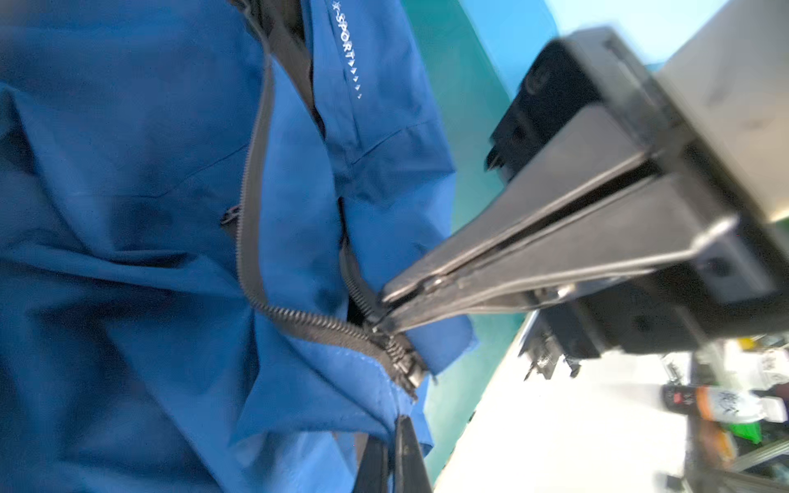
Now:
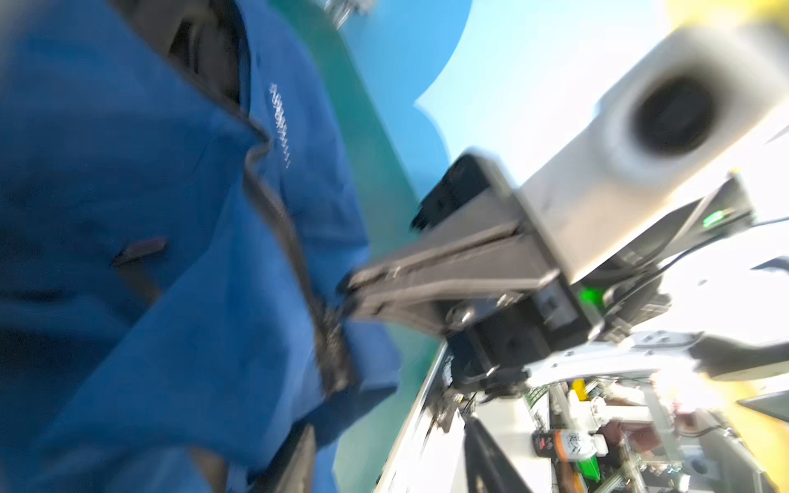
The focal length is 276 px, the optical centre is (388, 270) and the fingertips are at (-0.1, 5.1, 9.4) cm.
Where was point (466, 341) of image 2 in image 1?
[569, 314]
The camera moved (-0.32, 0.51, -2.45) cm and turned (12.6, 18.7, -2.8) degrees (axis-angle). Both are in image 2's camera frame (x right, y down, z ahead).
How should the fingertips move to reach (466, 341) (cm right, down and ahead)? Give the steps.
In image 1: (569, 314)
Lens distortion: small, but non-square pixels can throw off triangulation
Estimated depth: about 14.6 cm
Right of the camera: about 4.1 cm
Down from the camera: about 3.5 cm
From the fingertips = (right, down, depth) - fingertips = (4.1, 3.5, 14.6) - (-0.1, 5.1, 9.4) = (4.2, -1.6, 5.2) cm
Between the fingers? no
